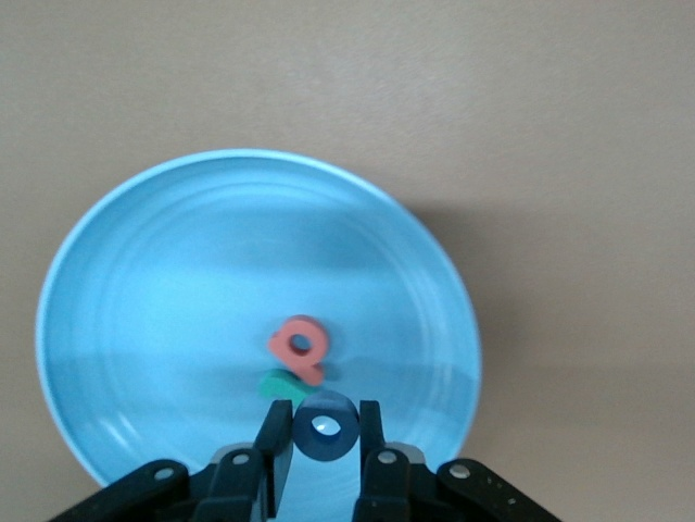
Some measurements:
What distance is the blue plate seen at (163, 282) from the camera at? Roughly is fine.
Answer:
About 8 inches
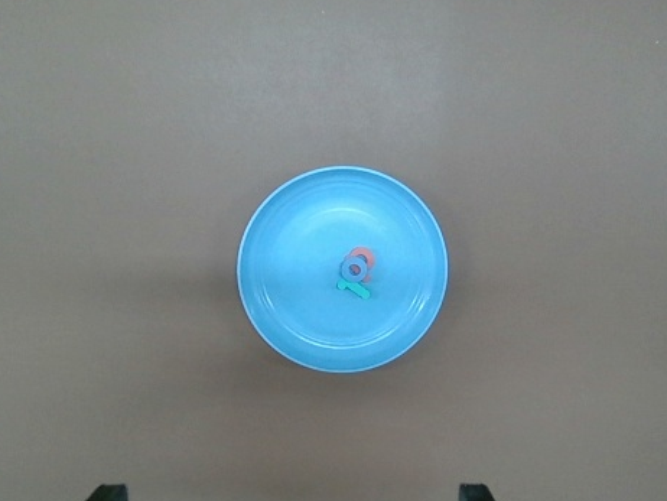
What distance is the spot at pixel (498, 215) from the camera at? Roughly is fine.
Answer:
About 22 inches
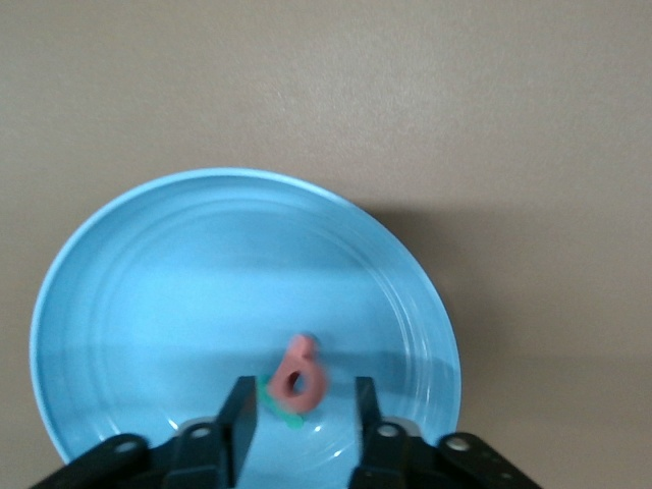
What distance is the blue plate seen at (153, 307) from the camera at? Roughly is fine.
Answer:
About 8 inches
